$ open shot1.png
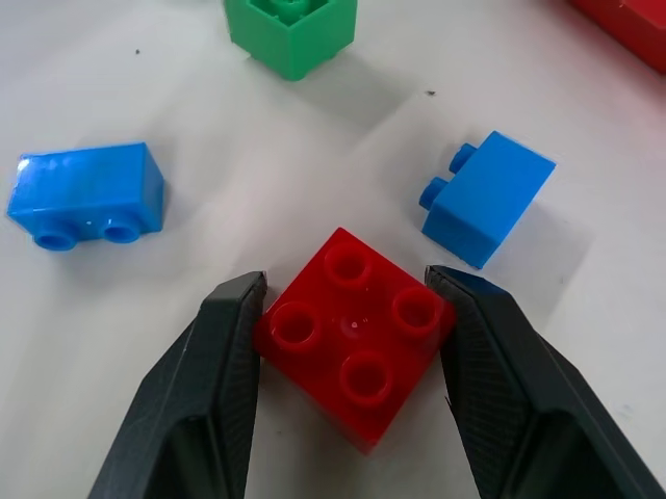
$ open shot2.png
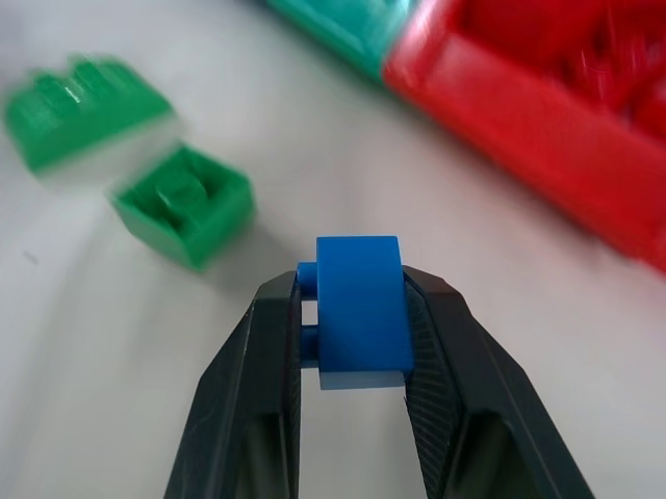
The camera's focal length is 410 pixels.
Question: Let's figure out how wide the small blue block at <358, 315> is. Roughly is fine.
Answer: 18 millimeters

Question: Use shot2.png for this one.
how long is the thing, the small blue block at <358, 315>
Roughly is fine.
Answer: 32 millimeters

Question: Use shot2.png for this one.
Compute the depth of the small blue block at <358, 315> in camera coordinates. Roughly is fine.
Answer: 83 millimeters

